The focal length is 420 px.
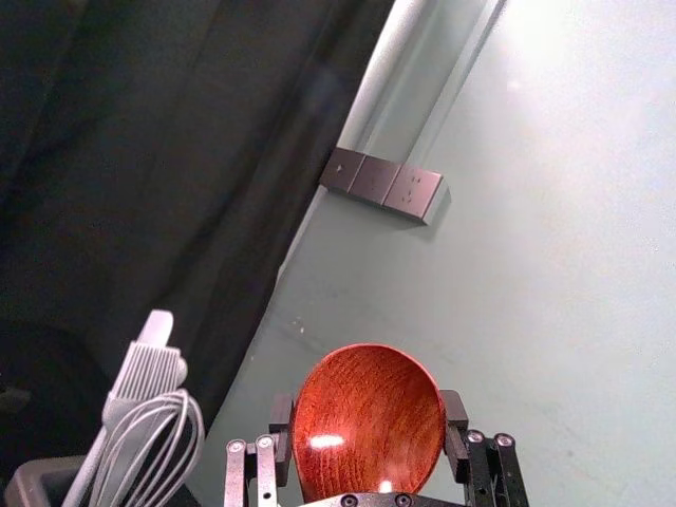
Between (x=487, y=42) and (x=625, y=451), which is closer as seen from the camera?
(x=625, y=451)

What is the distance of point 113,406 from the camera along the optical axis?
0.228 m

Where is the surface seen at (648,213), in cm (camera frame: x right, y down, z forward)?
(43.2, -5.7, 57.4)

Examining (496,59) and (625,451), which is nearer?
(625,451)

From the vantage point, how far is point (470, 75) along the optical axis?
0.774 meters

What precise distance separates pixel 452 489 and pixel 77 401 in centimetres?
57.5

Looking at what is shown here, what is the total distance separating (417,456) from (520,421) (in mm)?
532

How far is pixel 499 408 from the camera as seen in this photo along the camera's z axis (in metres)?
0.621

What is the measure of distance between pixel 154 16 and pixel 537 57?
639 millimetres

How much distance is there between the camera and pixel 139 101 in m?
0.686

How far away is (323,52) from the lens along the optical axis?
2.684 feet

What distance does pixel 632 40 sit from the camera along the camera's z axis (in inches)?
24.98

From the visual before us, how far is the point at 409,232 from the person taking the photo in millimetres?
772

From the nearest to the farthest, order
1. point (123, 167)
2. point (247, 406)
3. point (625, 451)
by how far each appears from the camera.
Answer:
point (625, 451) → point (123, 167) → point (247, 406)

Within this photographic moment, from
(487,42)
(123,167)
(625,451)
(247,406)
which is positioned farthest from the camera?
(247,406)

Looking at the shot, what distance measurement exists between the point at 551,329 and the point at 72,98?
80.4cm

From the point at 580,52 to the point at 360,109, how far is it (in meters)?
0.402

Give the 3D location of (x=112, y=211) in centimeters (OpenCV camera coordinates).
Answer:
(-39.5, -7.5, 72.6)

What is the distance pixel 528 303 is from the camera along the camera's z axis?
63.3 cm

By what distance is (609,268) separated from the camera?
1.917 ft

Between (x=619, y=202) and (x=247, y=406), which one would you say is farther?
(x=247, y=406)

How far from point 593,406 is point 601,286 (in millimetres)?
165

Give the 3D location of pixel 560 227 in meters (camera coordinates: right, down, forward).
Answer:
(0.341, -0.041, 0.632)
